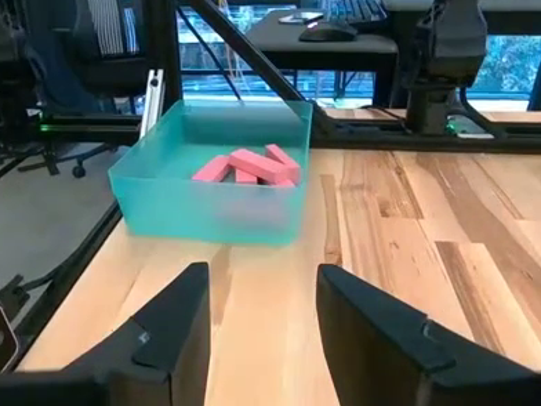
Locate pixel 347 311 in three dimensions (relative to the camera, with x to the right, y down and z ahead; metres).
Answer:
(0.014, 0.021, 0.088)

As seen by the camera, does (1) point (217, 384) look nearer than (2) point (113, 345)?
No

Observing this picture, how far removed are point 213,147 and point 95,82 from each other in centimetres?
207.1

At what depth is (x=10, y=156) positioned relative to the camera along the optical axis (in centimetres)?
287.6

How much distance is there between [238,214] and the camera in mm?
409

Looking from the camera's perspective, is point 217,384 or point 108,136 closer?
point 217,384

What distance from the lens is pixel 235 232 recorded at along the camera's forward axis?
0.420 metres

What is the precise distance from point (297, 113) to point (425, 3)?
0.569 meters

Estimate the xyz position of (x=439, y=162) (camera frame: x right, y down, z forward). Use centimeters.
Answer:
(21.7, -5.3, 59.9)

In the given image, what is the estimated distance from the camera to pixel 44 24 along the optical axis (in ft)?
7.378

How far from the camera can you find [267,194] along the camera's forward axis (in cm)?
39.5

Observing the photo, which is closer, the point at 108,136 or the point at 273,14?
the point at 108,136

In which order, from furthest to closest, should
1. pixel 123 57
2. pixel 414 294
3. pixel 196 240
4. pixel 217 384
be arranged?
pixel 123 57 > pixel 196 240 > pixel 414 294 > pixel 217 384

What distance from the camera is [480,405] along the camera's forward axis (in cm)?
5.2

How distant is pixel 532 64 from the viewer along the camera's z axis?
271.3cm

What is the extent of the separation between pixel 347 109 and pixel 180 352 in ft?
2.331

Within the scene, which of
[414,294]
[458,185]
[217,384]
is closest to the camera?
[217,384]

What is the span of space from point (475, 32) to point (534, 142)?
0.179m

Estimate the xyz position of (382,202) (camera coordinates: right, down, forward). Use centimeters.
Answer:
(12.2, -0.1, 50.4)

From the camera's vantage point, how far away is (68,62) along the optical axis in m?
2.386

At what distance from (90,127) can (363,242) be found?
458 millimetres

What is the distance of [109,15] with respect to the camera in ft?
8.009

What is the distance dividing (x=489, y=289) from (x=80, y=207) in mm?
2187
